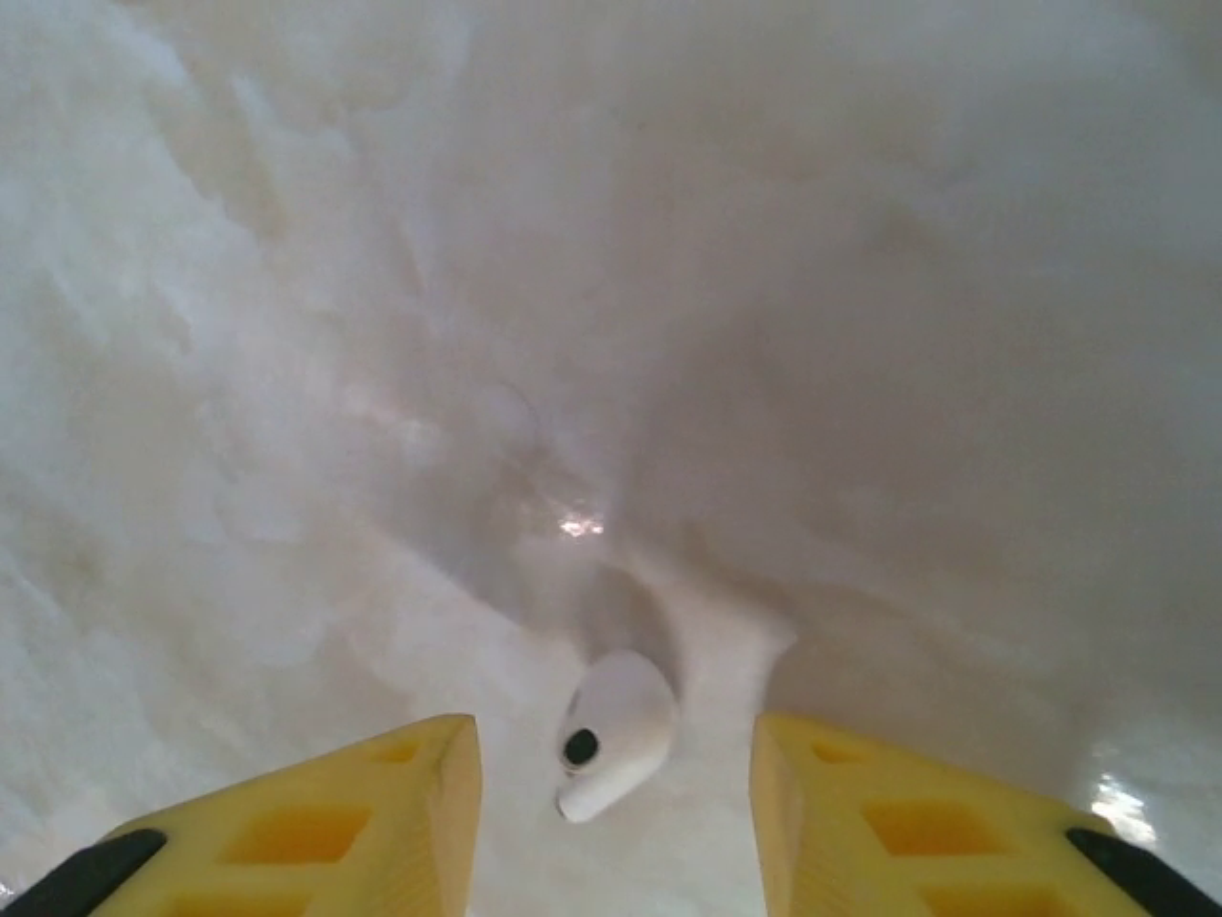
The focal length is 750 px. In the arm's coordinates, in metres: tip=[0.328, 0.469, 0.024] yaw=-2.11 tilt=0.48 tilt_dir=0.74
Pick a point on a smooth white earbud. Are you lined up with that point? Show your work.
Smooth white earbud: pixel (617, 734)
Spot straight below the gripper: (616, 750)
Offset right in the picture ≈ 0.001 m
Offset up in the picture ≈ 0.003 m
Picture right, in the arm's axes = (cos(yaw), sin(yaw)) = (cos(-2.11), sin(-2.11)) = (-0.513, -0.858)
Picture up, in the arm's axes = (-sin(yaw), cos(yaw)) = (0.858, -0.513)
Move = offset right · picture right + offset up · picture up = 0.001 · (-0.513, -0.858) + 0.003 · (0.858, -0.513) = (0.002, -0.002) m
New position = tip + move = (0.328, 0.469) + (0.002, -0.002) = (0.330, 0.467) m
Length of the move = √(0.002² + (-0.002)²) = 0.003 m
Lined up (within 0.02 m)? 0.003 < 0.02, so yes
